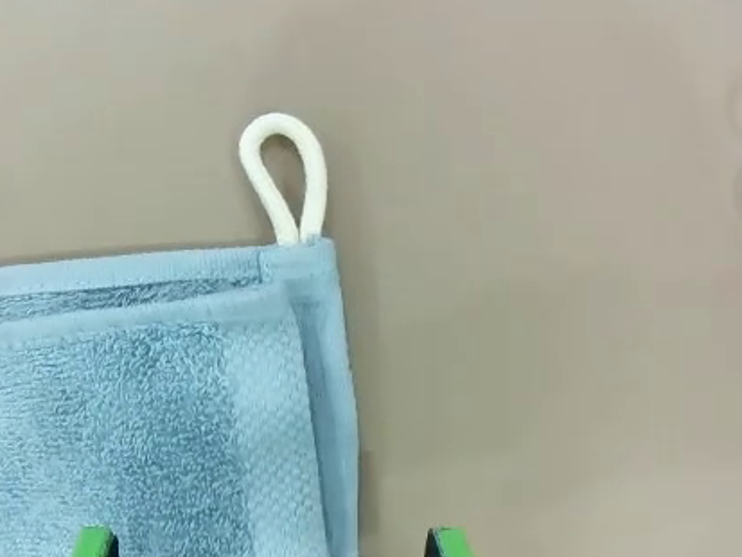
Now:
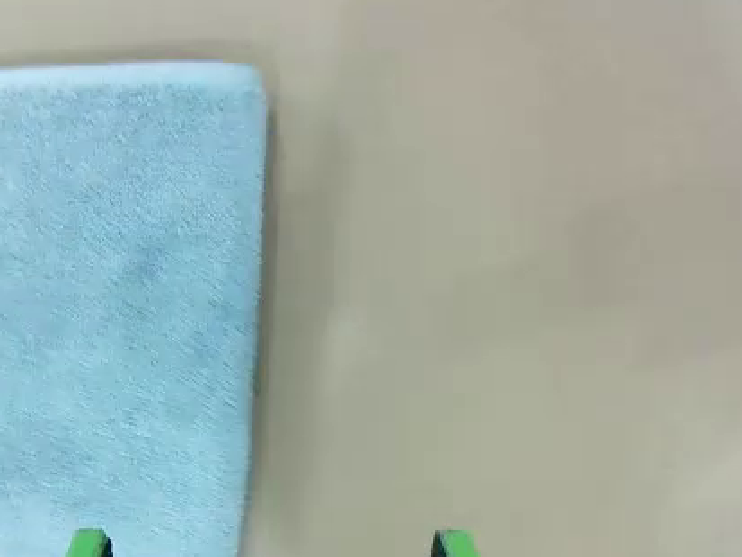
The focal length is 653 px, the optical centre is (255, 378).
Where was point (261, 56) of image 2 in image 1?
[87, 246]
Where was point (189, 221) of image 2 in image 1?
[16, 453]
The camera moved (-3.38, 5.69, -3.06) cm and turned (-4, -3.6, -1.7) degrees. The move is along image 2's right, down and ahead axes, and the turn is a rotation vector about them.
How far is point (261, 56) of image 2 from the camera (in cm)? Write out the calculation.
Match in image 1: (87, 246)
Lens distortion: too large to triangulate
Depth ≈ 19.2 cm
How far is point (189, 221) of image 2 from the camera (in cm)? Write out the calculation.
Match in image 1: (16, 453)
Lens distortion: too large to triangulate
Depth ≈ 20.4 cm
